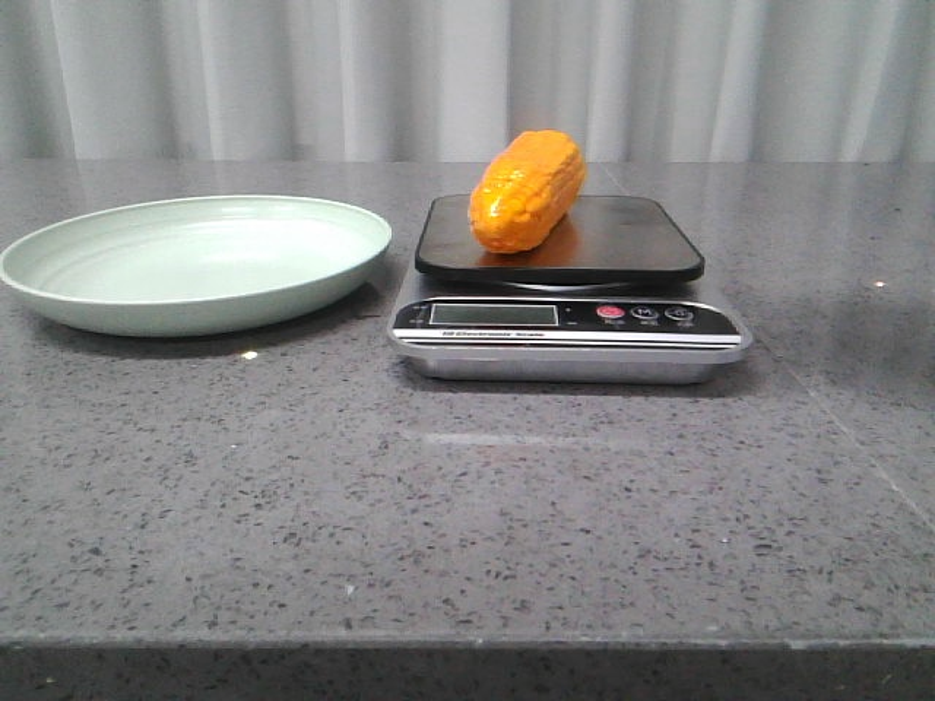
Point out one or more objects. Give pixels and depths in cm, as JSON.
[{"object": "orange corn cob", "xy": [523, 194], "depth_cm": 31.7}, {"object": "silver black kitchen scale", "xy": [469, 313], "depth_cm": 32.2}, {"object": "pale green plate", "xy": [121, 270], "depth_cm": 42.5}, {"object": "white pleated curtain", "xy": [82, 81], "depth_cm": 73.6}]
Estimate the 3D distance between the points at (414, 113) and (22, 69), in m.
0.426
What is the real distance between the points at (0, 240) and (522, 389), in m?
0.760
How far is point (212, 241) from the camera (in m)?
0.471
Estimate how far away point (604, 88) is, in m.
0.736
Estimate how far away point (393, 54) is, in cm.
75.9
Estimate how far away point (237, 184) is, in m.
0.776
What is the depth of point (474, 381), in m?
0.293
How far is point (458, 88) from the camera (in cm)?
74.9
